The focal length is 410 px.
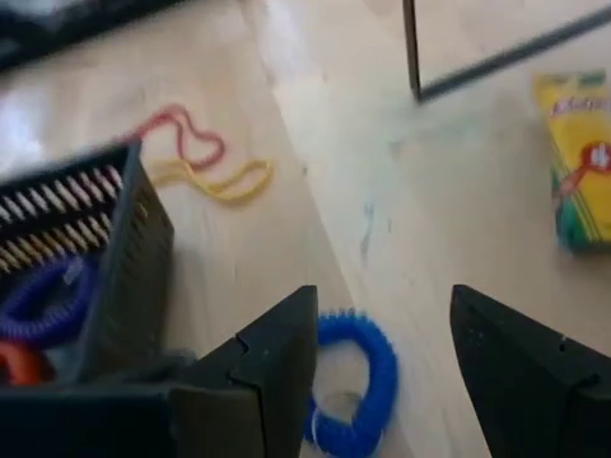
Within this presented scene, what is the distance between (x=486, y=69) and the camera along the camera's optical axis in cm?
23.3

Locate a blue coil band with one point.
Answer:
(360, 381)

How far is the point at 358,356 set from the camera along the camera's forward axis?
0.516 feet

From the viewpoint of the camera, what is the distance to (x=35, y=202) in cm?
21.4

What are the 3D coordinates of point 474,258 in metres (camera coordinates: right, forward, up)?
(0.070, 0.166, -0.012)

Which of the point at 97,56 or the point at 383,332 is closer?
the point at 383,332

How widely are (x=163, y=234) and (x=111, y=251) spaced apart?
53 millimetres

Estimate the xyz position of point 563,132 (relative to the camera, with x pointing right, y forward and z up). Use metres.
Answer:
(0.107, 0.161, 0.040)

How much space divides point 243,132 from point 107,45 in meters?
0.247

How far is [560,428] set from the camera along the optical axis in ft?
0.188

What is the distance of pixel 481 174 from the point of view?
0.626 ft

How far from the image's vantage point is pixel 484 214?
17.7 centimetres

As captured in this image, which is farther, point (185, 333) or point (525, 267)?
point (185, 333)

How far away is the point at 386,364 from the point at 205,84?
256 mm

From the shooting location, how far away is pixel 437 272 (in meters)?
0.168

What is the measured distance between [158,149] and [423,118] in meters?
0.174

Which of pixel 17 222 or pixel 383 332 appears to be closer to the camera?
pixel 383 332

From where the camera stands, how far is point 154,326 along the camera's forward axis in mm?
180
